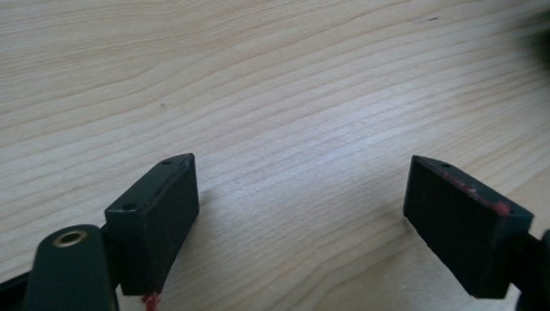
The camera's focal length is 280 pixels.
How far does the worktop at (x=273, y=83) lie from the point of view of this shot? Measure in mm. Leave out the unit. 134
How far does the spot at pixel (x=101, y=121) lie from the point of view of this shot? Measure in mm. Leave out the unit. 121
How far does the spot at pixel (x=33, y=127) lie from the point of view of this shot? Measure in mm. Leave out the unit. 118
How far does the spot at pixel (x=126, y=204) lie from the point of view of this shot? Measure in mm. Leave out the unit. 62
How far does the spot at pixel (x=450, y=242) lie from the point of view of this shot? Measure in mm. Leave out the unit. 72
How far does the spot at pixel (x=156, y=113) lie from the point of view of this shot? Measure in mm. Leave out the unit. 124
What's the camera depth reading for the spot at pixel (x=21, y=259)? Measure in mm. Leave out the unit. 95
Distance of the spot at pixel (x=170, y=139) from the lens? Measure in mm. Leave out the unit. 118
